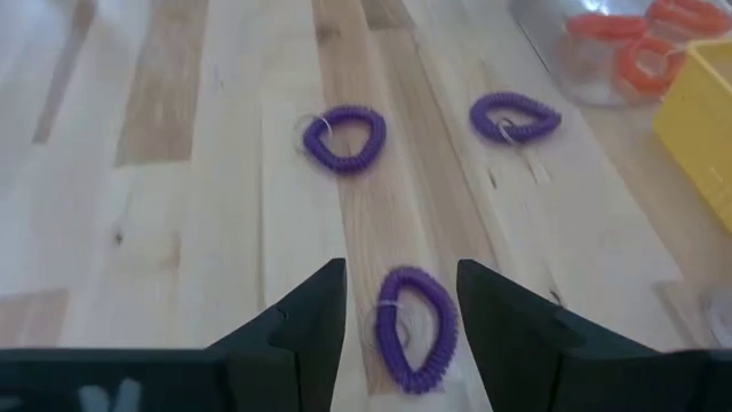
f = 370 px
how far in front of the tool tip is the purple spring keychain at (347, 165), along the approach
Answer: 11.6cm
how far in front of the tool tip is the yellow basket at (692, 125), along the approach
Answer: 12.1cm
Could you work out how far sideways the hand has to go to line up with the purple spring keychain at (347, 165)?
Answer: 2.3cm left
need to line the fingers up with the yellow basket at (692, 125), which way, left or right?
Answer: right
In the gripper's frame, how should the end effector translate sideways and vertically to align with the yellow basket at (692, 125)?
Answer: 17.7cm right, 2.6cm up
